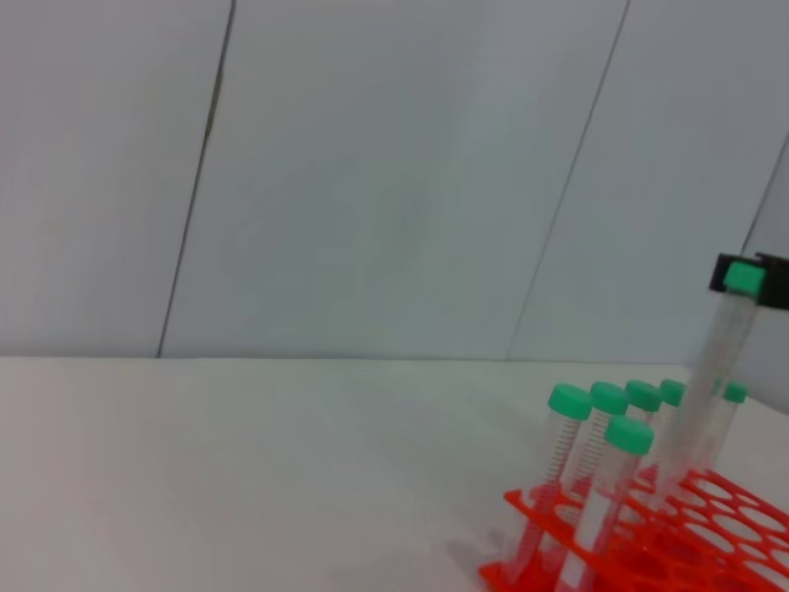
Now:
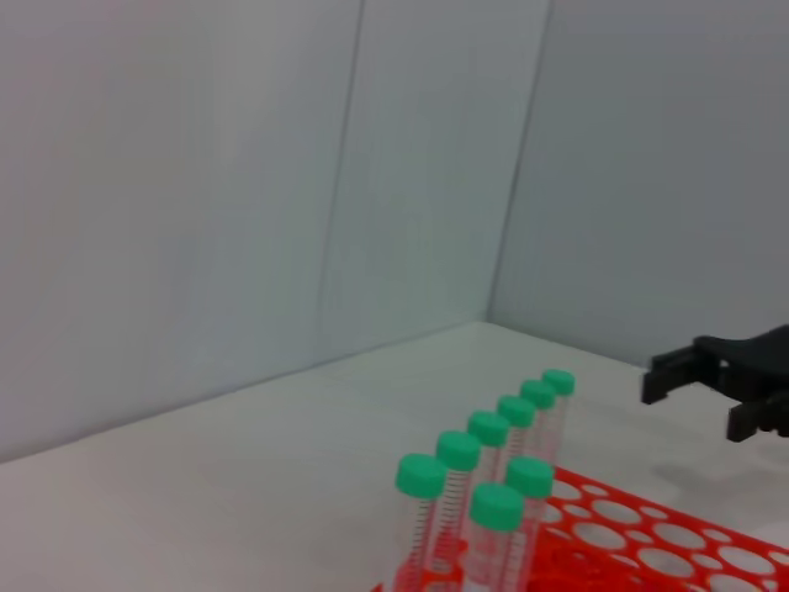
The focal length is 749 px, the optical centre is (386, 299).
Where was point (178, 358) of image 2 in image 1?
[394, 318]
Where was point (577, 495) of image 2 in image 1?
[728, 497]
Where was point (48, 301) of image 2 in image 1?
[309, 243]
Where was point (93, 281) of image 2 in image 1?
[344, 236]
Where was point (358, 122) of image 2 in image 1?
[591, 148]
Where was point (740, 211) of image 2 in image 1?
out of view
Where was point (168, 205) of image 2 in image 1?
[413, 187]
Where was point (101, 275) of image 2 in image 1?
[351, 232]
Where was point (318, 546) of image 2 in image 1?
[477, 483]
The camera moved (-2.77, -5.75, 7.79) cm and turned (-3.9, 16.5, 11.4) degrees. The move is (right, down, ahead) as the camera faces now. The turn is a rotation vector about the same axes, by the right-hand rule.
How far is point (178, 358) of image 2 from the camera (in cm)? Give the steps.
Match in image 1: (394, 318)
Lens distortion: small
Corrected for the turn = (394, 318) rotated by (3.9, -16.5, -11.4) degrees = (173, 287)
Disparity in y = 287 - 358 = -71 px
Pixels from centre = 287 - 299 = -12 px
Depth = (focal length * move down - pixels from centre * move ahead) / disparity = (749 * (-5.75) - (-12) * 7.79) / (-71) = (-4306.75 - (-93.48)) / (-71) = -4213.27 / (-71) = 59.3 cm
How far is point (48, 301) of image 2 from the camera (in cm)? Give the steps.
Match in image 1: (309, 243)
Lens distortion: small
Corrected for the turn = (309, 243) rotated by (3.9, -16.5, -11.4) degrees = (62, 226)
Disparity in y = 226 - 301 = -75 px
Pixels from centre = 226 - 299 = -73 px
Depth = (focal length * move down - pixels from centre * move ahead) / disparity = (749 * (-5.75) - (-73) * 7.79) / (-75) = (-4306.75 - (-568.67)) / (-75) = -3738.08 / (-75) = 49.8 cm
